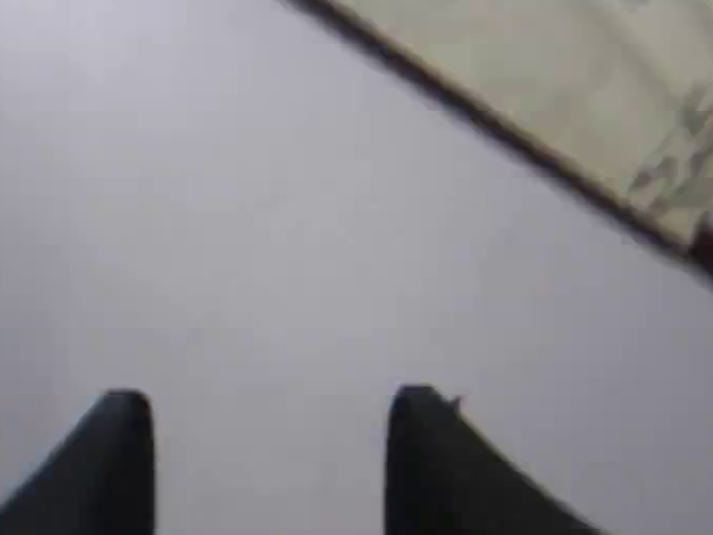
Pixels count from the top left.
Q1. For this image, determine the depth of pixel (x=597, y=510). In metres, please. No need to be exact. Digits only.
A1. 0.24

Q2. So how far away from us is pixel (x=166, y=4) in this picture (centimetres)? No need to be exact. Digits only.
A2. 20

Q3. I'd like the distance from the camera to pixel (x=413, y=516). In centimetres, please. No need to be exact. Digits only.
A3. 11

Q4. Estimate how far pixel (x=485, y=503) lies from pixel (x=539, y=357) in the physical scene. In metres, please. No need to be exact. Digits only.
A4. 0.15

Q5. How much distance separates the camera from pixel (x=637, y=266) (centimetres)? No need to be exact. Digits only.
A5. 25

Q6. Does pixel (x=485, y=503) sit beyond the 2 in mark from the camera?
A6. yes

